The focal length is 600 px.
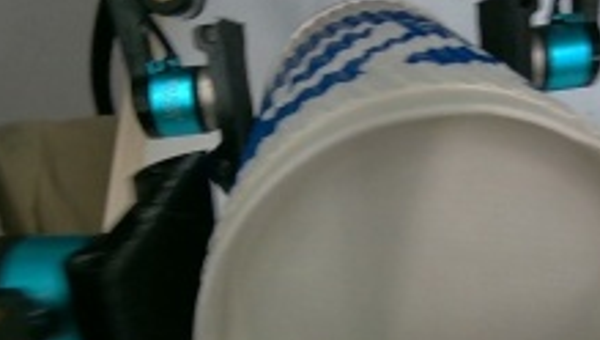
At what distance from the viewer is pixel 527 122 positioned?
0.064 m

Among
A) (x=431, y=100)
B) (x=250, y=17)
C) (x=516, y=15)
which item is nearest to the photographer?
(x=431, y=100)

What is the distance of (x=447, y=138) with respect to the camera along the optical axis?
6.8 cm

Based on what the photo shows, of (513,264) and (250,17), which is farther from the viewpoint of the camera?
(250,17)

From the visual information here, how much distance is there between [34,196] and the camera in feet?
1.200

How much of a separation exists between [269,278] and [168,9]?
2.92 inches

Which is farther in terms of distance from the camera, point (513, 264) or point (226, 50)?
point (226, 50)

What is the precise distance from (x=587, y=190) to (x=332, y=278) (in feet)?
0.106

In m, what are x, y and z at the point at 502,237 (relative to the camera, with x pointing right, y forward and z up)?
(0.025, 0.070, -0.008)

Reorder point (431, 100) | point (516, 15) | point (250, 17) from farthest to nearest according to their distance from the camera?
point (250, 17) → point (516, 15) → point (431, 100)

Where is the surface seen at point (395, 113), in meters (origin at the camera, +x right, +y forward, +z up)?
(0.011, 0.065, 0.006)

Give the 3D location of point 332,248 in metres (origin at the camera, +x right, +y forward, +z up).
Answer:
(0.004, 0.071, -0.009)

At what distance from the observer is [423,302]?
0.240 feet

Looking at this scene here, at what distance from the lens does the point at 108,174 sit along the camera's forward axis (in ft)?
1.244

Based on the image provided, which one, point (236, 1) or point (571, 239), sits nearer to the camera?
point (571, 239)

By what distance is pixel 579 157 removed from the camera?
0.065m

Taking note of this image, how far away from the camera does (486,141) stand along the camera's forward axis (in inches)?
2.64

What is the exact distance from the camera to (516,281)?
7.2 centimetres

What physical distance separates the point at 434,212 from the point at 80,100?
1104 millimetres

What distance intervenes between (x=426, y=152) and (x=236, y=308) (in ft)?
0.099

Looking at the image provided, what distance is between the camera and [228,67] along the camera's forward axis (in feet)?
0.426
